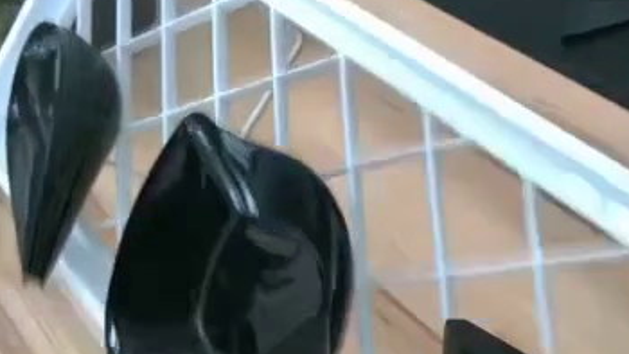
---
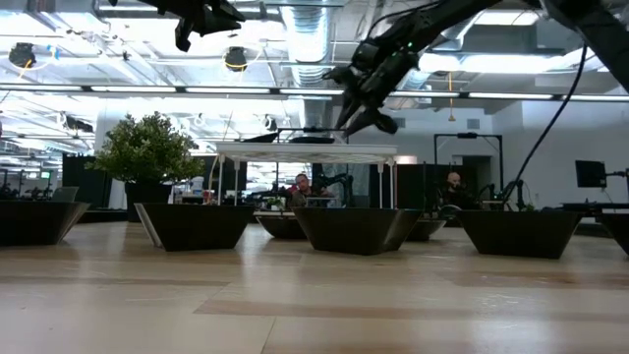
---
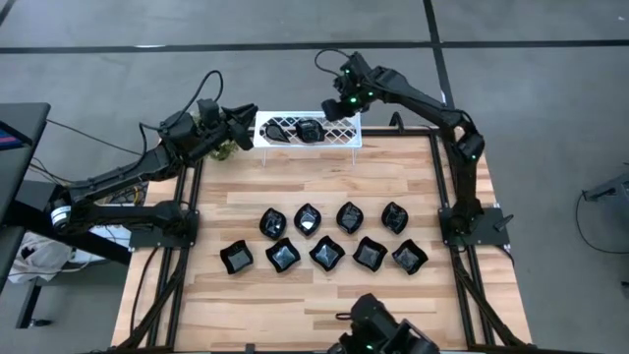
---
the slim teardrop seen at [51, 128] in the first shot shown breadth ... 3.7 centimetres
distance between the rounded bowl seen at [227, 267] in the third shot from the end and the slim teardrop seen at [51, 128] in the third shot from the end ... 9.2 centimetres
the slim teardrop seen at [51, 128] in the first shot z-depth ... 20.4 centimetres
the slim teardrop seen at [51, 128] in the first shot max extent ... 9.0 centimetres
